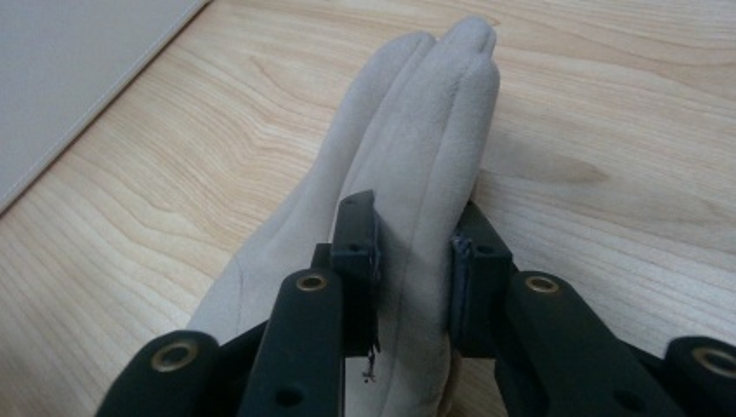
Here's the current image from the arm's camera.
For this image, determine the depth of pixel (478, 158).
The depth is 87 millimetres.
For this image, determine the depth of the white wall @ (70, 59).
The depth is 210 millimetres.
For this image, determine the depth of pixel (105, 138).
The depth is 223 millimetres.
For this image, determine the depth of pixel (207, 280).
The depth is 158 millimetres.
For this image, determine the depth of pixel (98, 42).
The depth is 217 millimetres.
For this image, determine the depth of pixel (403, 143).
The depth is 91 millimetres.
